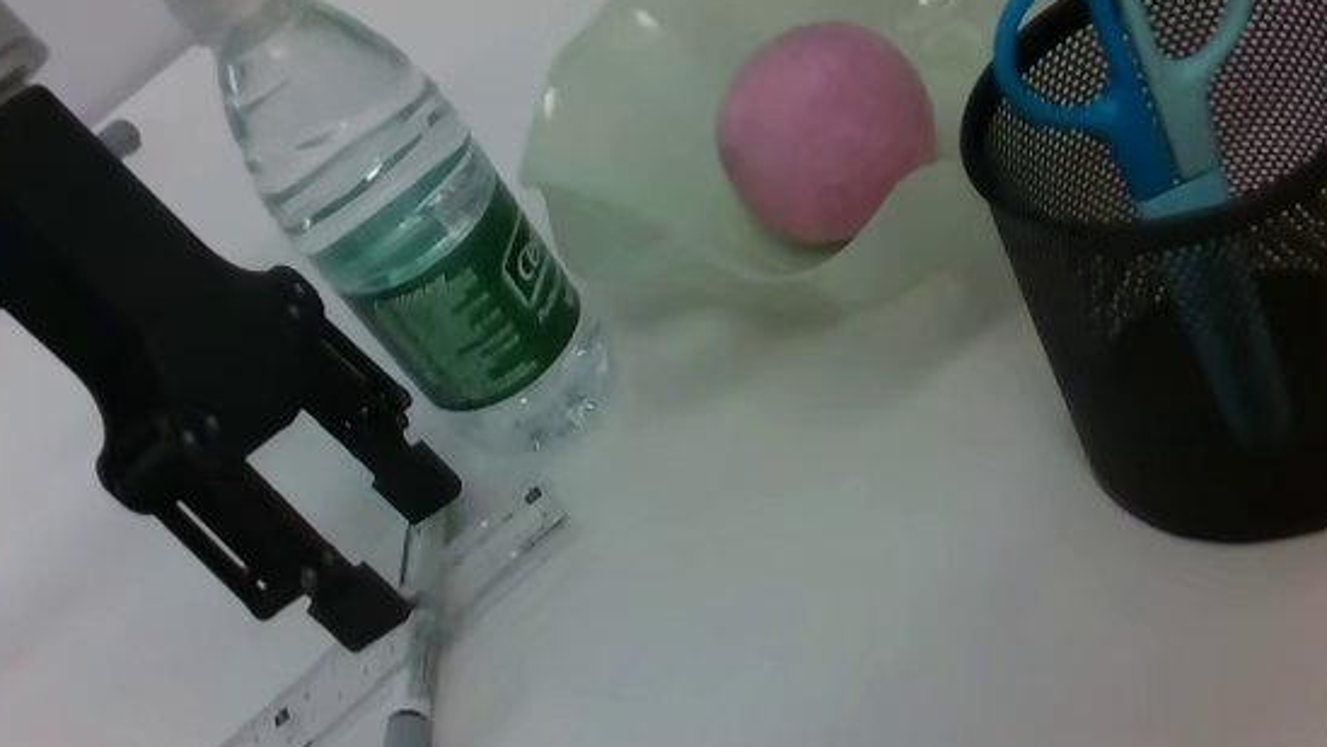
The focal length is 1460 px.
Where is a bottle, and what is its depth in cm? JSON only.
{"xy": [368, 168], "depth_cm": 39.6}
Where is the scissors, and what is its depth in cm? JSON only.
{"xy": [1168, 160], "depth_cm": 31.2}
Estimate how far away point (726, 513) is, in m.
0.413
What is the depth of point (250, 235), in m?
0.652
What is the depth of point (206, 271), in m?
0.369
